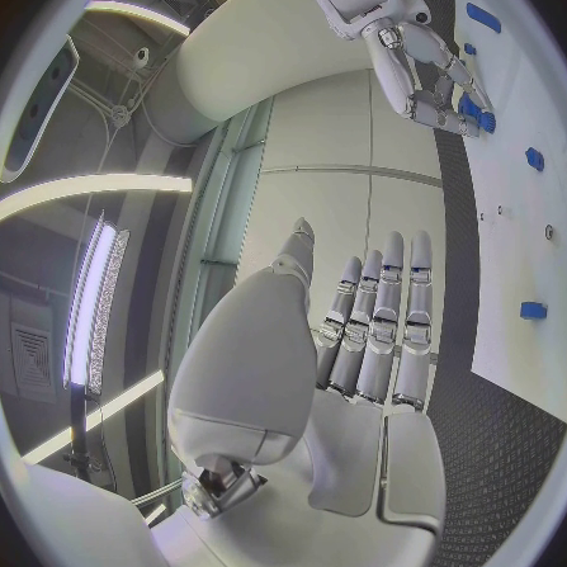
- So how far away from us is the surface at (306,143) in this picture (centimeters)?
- Around 102.9 centimeters
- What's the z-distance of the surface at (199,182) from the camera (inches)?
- Around 58.2 inches
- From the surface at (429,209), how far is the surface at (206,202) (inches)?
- Around 72.8 inches
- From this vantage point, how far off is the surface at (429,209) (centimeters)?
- Around 67.8 centimeters
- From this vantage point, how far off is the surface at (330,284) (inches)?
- Around 35.6 inches
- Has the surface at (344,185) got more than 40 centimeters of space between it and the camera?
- Yes
